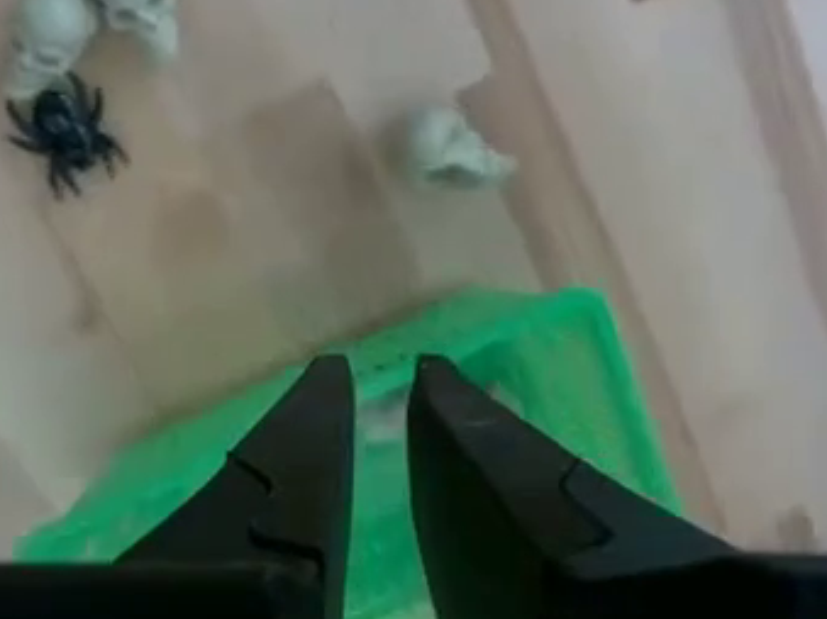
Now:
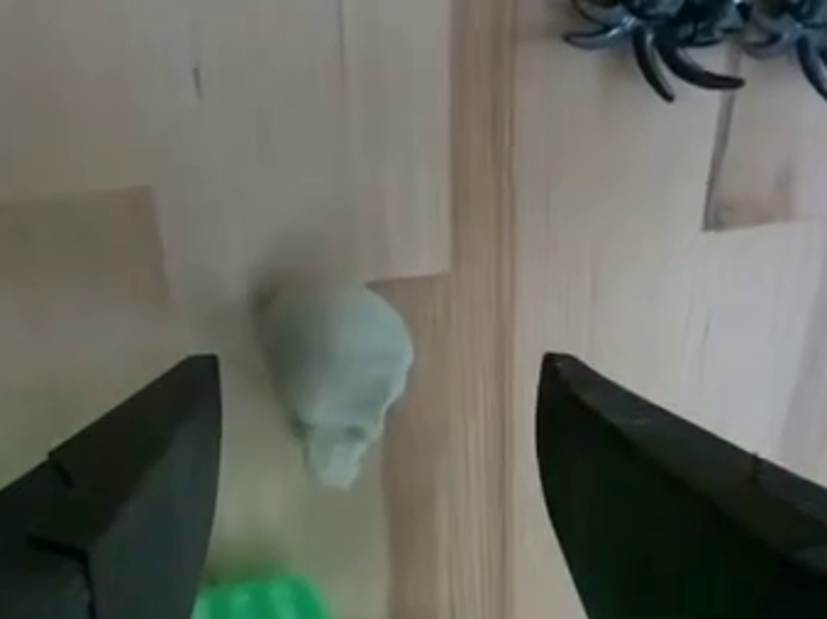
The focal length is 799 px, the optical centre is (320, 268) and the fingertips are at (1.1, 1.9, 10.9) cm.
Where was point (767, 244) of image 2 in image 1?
out of view
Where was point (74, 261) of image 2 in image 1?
[302, 131]
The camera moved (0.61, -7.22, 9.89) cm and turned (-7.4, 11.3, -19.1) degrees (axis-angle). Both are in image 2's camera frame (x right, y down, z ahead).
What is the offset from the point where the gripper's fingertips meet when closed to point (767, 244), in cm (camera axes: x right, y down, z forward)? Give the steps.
Same point in image 1: out of view, so can't triangulate
Depth by eye ≈ 13.3 cm
Right of the camera = (x - centre x) · depth / focal length = (767 - 320) · 13.3 / 799 = 7.4 cm
Down from the camera = (y - centre y) · depth / focal length = (244 - 268) · 13.3 / 799 = -0.4 cm
From the fingertips = (right, down, depth) - fingertips = (7.4, -0.4, 13.3) - (1.1, 1.9, 10.9) = (6.3, -2.3, 2.4) cm
Between the fingers? no
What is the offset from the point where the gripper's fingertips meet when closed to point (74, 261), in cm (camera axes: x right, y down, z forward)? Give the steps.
Same point in image 1: (302, 131)
Lens distortion: small
Corrected for the turn = (302, 131) rotated by (7.4, -11.3, 19.1) degrees = (208, -5)
Shift in y = -5 - 261 = -266 px
Pixels from centre = -5 - 268 = -273 px
Depth = (focal length · move down - pixels from centre · move ahead) / shift = (799 · (-7.22) - (-273) · 9.89) / (-266) = (-5768.78 - (-2699.97)) / (-266) = -3068.81 / (-266) = 11.5 cm
Right of the camera = (x - centre x) · depth / focal length = (74 - 320) · 11.5 / 799 = -3.5 cm
Down from the camera = (y - centre y) · depth / focal length = (261 - 268) · 11.5 / 799 = -0.1 cm
From the fingertips = (right, down, depth) - fingertips = (-3.5, -0.1, 11.5) - (1.1, 1.9, 10.9) = (-4.6, -2.0, 0.6) cm
Between the fingers? maybe
